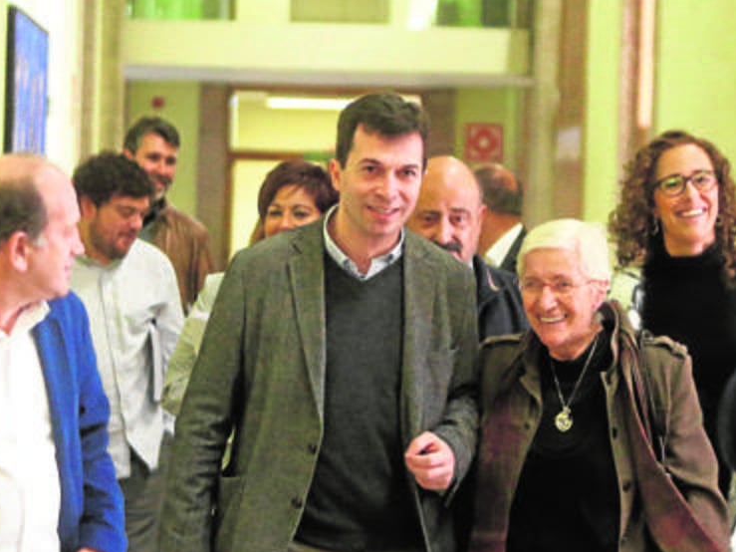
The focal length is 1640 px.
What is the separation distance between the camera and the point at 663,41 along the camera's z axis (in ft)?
39.3

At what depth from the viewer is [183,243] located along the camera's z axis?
656 centimetres

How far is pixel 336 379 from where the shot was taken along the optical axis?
3.50 m

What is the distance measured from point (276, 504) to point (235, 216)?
16503 millimetres

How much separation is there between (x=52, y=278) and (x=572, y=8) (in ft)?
41.9

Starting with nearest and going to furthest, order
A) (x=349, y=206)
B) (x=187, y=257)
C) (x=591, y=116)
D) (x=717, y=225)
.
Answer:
(x=349, y=206) → (x=717, y=225) → (x=187, y=257) → (x=591, y=116)

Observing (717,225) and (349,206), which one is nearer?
(349,206)

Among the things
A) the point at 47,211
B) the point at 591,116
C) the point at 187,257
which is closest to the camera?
the point at 47,211

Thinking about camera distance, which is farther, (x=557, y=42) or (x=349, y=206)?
(x=557, y=42)

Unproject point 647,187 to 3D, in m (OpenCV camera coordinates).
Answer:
(0.76, -0.24, 4.45)

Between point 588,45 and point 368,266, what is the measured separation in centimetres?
1134

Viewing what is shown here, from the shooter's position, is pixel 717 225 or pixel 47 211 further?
pixel 717 225

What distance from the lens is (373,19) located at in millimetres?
16773

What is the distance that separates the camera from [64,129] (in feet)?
42.2

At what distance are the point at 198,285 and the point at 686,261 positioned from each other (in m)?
2.71

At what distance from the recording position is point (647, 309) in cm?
436

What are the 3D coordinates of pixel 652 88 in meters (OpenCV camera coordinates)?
(2.15, -1.42, 12.40)

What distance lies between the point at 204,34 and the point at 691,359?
12816 mm

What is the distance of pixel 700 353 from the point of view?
426 cm

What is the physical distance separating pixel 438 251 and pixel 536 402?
421mm

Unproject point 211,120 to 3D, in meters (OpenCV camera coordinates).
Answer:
(-1.87, -1.87, 19.68)

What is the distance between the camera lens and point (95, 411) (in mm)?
3331

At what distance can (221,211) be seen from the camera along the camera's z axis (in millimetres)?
19492
